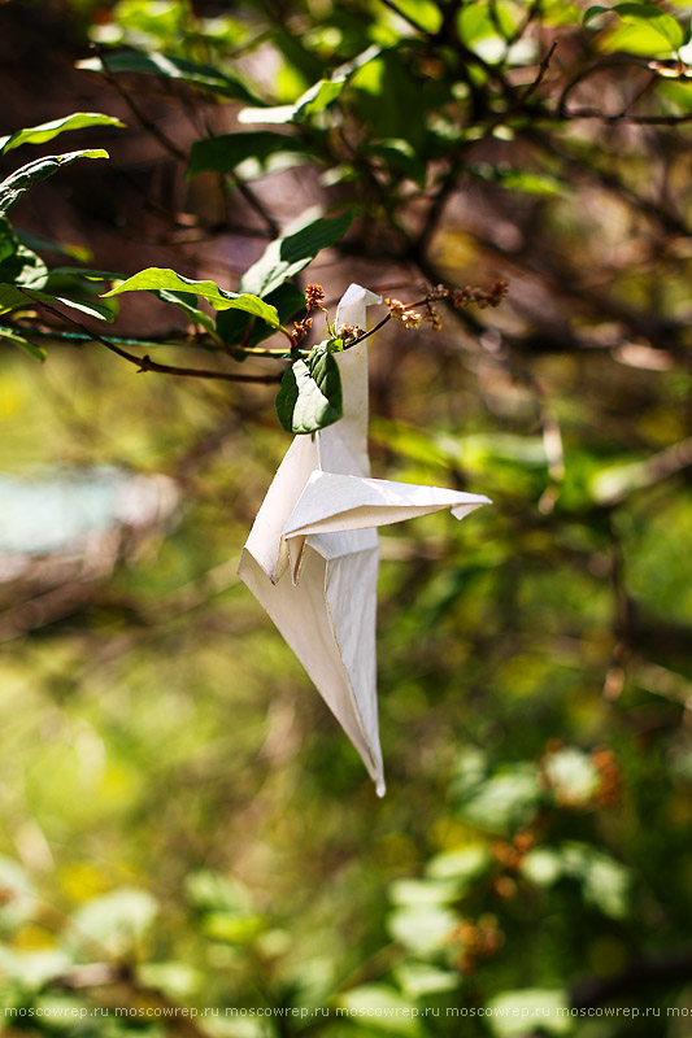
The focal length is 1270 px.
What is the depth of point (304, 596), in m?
0.325
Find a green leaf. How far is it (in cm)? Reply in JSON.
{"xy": [172, 72], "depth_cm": 42.3}
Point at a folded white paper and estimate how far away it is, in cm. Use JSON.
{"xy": [336, 549], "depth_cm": 31.6}
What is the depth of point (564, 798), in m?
0.630
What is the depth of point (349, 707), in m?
0.322
